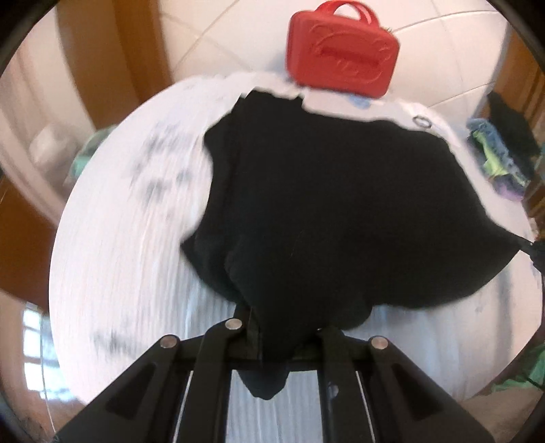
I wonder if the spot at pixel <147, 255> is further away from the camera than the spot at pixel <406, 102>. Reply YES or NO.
NO
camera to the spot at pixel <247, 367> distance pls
6.7 centimeters
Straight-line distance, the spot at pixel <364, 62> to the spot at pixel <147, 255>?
62.2 centimeters
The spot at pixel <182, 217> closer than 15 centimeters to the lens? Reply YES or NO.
NO
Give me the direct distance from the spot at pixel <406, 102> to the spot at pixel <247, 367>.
82.2 centimeters
